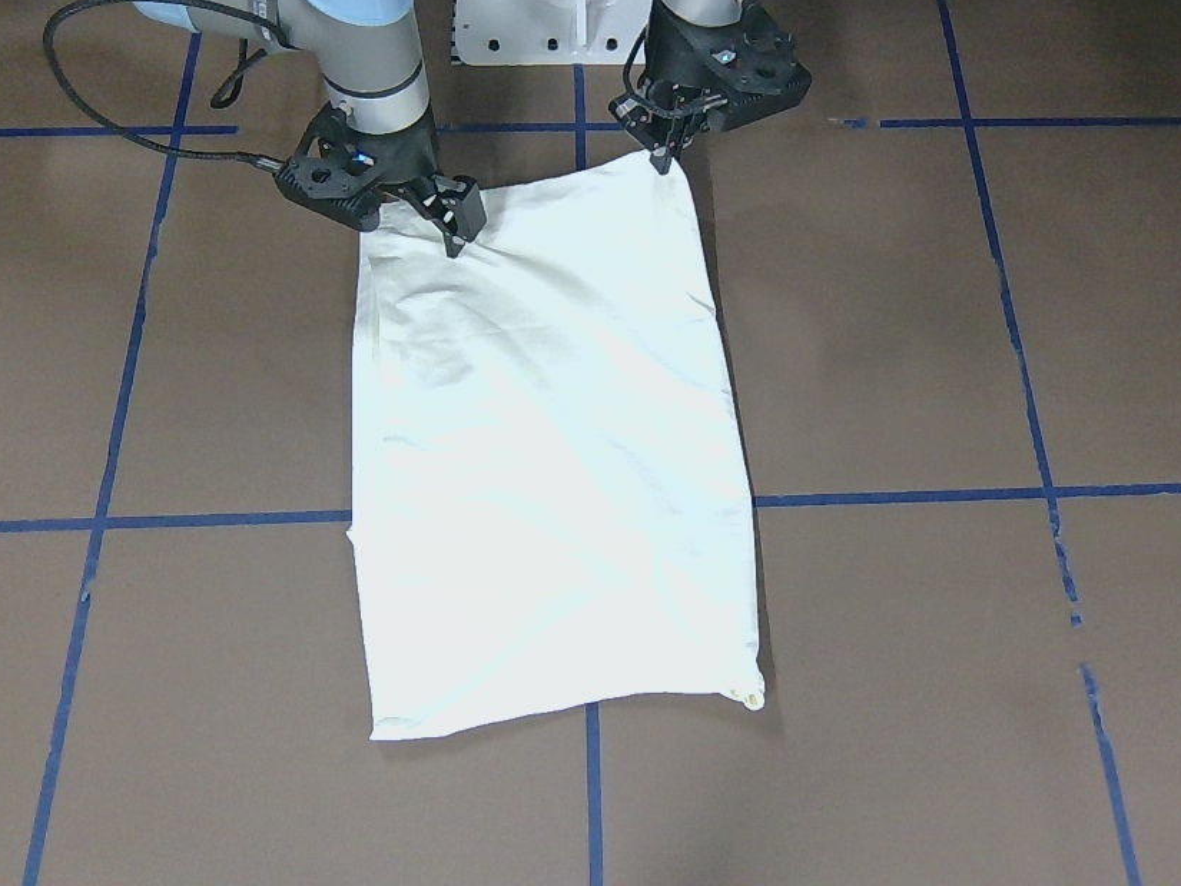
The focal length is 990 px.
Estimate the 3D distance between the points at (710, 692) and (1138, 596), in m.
0.37
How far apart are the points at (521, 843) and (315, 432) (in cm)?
37.4
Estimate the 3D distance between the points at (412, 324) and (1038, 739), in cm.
62.6
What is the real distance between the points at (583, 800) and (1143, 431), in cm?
57.8
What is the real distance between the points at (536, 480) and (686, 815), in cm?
28.7
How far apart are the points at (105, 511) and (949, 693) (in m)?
0.70
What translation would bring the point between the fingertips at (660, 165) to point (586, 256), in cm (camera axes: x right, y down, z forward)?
-6.9, 8.1, 1.6
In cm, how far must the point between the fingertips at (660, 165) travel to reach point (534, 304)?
17.0
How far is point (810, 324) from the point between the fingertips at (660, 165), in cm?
20.1
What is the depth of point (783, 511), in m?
0.84
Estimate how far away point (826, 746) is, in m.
0.76
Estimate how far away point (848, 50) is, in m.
1.06
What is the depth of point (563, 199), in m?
0.92
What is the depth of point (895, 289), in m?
0.93
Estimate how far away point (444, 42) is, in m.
1.03
